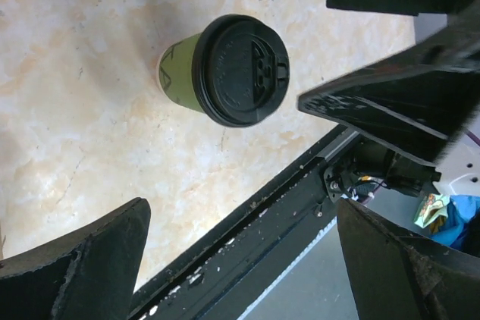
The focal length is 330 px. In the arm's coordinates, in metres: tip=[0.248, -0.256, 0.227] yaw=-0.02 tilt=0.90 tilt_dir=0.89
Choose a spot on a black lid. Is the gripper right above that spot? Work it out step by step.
Black lid: pixel (244, 70)
Going straight down, the gripper lands at: (106, 146)
Gap right in the image ≈ 0.078 m
Gap up in the image ≈ 0.068 m
Image right, in the arm's axes = (cos(yaw), sin(yaw)) = (cos(-0.02), sin(-0.02)) = (1.000, -0.020)
Image up, in the arm's axes = (-sin(yaw), cos(yaw)) = (0.020, 1.000)
Move = gap right · image right + gap up · image up = 0.078 · (1.000, -0.020) + 0.068 · (0.020, 1.000) = (0.079, 0.066) m
Target = tip + move = (0.248, -0.256) + (0.079, 0.066) = (0.327, -0.190) m
Length of the move = √(0.079² + 0.066²) = 0.103 m
Lined up (within 0.02 m)? 0.103 ≥ 0.02, so no
